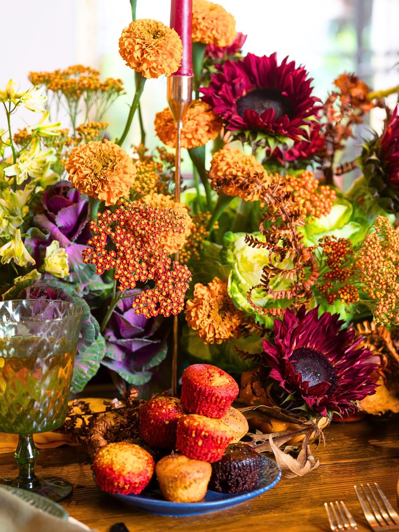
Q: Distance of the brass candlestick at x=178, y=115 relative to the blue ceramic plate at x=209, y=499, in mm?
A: 393 mm
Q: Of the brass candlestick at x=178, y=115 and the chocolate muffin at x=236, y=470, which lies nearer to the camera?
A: the chocolate muffin
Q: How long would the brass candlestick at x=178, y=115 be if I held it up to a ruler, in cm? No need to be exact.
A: 33 cm
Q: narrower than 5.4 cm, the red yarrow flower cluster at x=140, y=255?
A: no
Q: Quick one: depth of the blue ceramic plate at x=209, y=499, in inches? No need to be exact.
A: 30 in
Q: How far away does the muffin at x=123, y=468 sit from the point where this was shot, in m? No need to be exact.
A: 0.74 m
